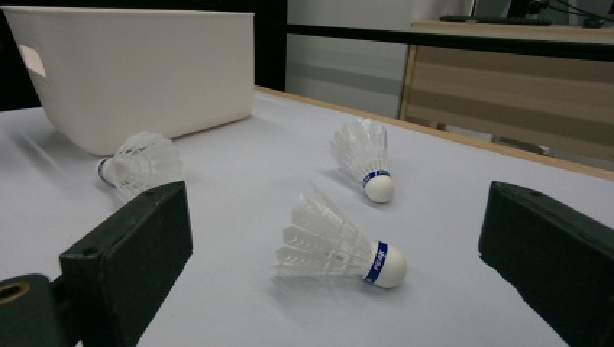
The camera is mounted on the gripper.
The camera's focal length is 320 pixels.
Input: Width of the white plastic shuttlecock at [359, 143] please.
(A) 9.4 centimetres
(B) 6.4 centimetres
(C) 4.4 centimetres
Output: C
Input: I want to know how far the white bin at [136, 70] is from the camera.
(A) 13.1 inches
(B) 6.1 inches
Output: A
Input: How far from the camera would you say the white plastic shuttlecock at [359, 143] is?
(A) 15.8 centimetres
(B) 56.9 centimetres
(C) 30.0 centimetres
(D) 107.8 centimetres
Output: C
